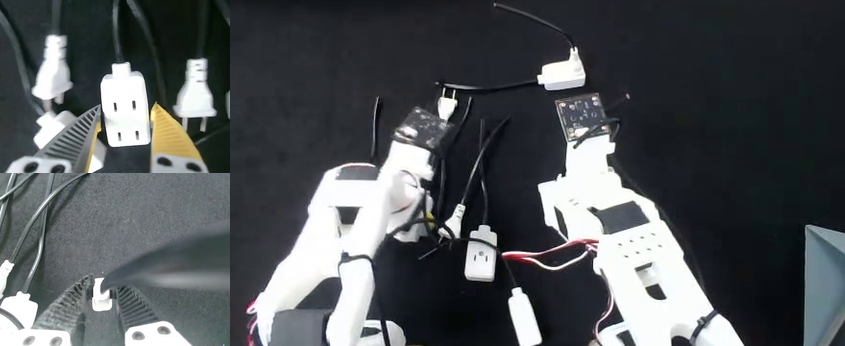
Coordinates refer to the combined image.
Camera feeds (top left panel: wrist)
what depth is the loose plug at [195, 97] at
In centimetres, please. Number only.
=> 10.5
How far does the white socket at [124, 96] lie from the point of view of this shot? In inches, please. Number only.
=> 4.3
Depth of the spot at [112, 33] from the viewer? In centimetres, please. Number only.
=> 11.0
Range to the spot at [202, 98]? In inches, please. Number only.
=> 4.1
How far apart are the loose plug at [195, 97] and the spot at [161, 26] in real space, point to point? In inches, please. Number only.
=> 2.0
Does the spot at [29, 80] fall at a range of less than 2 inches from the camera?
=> no
